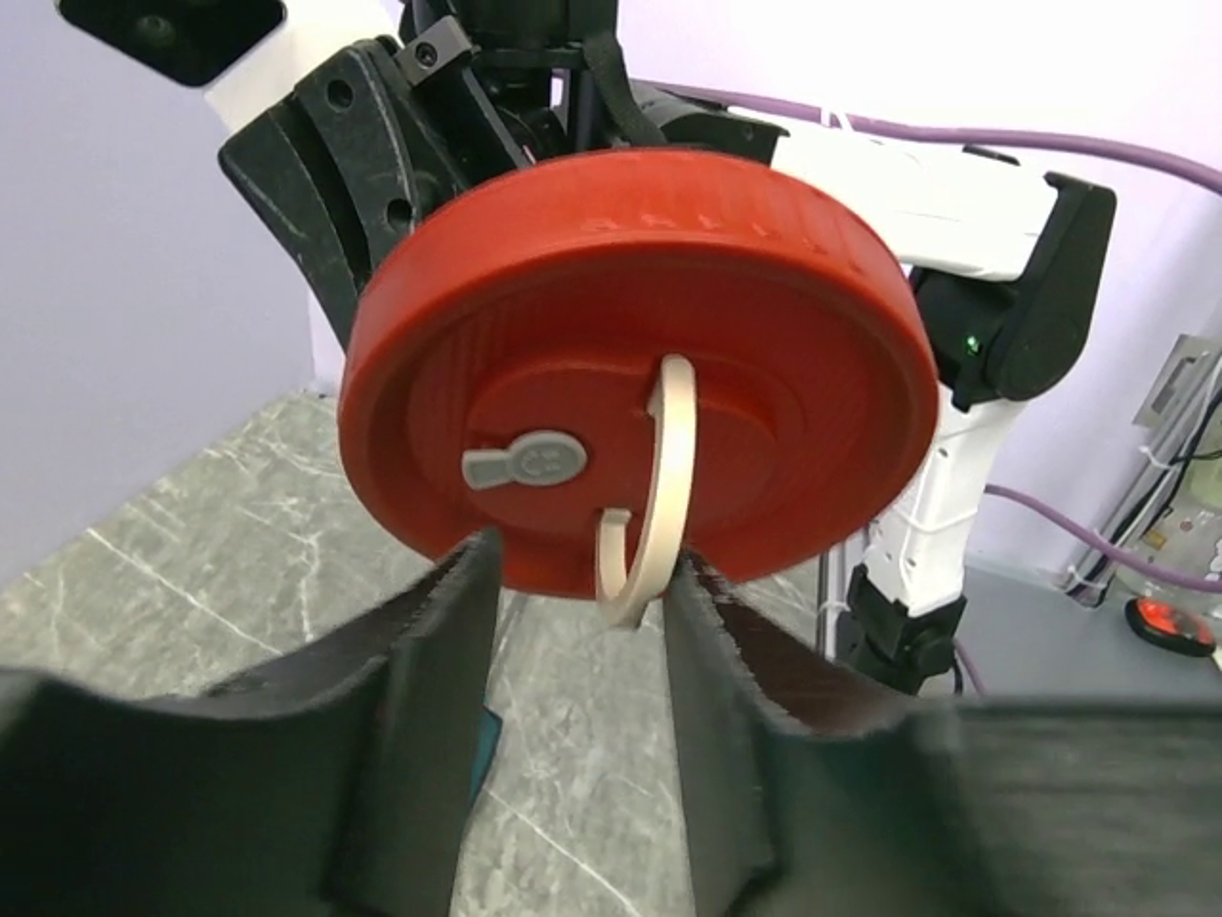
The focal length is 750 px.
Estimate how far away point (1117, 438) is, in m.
0.794
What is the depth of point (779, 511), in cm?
16.9
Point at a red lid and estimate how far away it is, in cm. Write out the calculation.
Position in the image: (527, 314)
Opposite edges: (341, 403), (924, 338)
Apparent size = √((924 - 341)² + (403 - 338)²) = 587 px
Actual size ≈ 9.4 cm
Depth = focal length × actual size / apparent size = 750 × 9.4 / 587 = 12.0 cm
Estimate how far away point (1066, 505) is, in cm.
84.6
